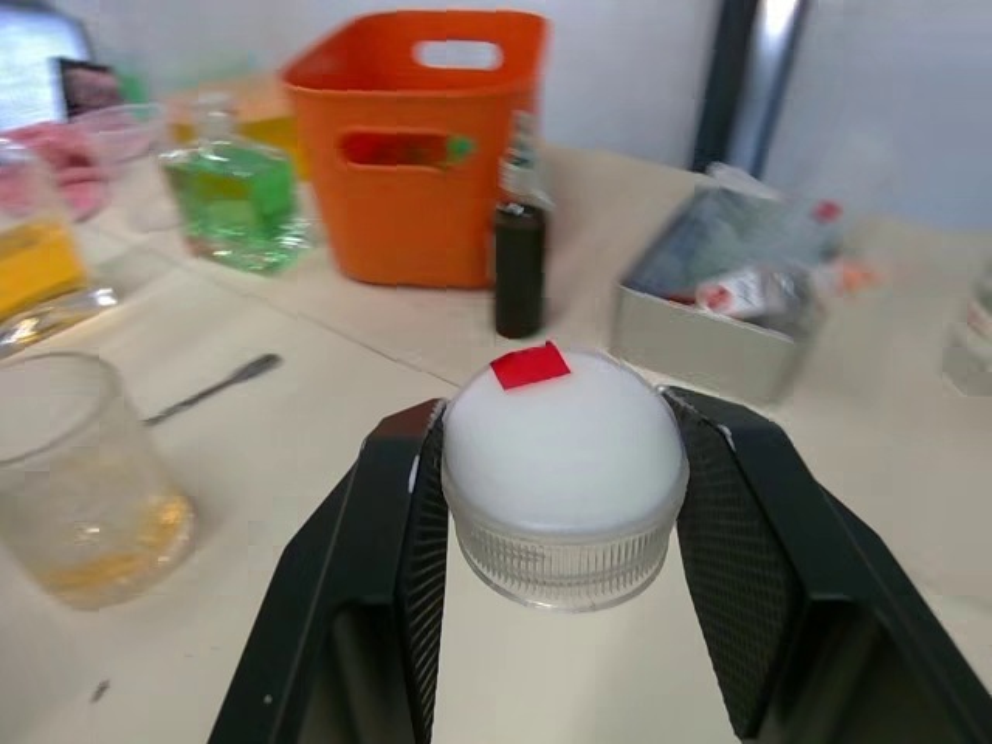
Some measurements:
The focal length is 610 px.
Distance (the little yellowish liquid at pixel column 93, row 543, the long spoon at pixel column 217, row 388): 0.146 meters
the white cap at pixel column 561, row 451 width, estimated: 0.033 meters
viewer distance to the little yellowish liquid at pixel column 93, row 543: 0.253 meters
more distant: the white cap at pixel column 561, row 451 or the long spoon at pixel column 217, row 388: The long spoon
